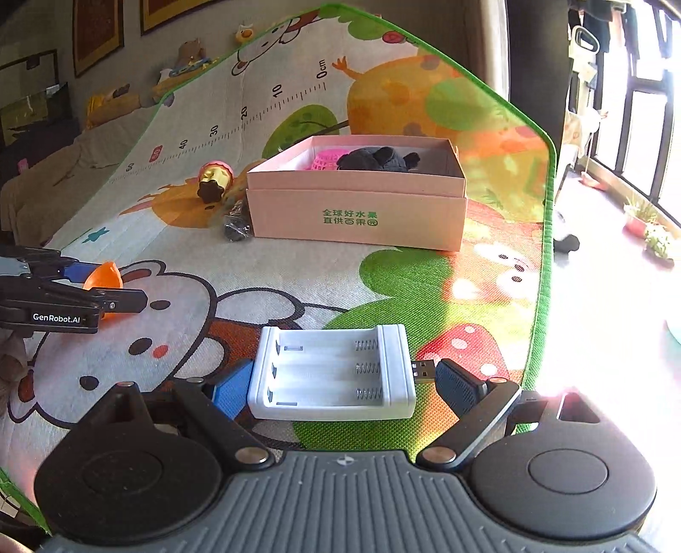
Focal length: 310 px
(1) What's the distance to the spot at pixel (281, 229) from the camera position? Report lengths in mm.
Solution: 297
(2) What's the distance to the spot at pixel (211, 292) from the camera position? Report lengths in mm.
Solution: 240
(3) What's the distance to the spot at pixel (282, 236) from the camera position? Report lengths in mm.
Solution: 302
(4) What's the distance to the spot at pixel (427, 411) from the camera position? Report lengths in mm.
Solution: 147
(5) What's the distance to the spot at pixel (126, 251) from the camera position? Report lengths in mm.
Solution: 309
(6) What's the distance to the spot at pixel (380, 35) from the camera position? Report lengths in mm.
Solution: 468
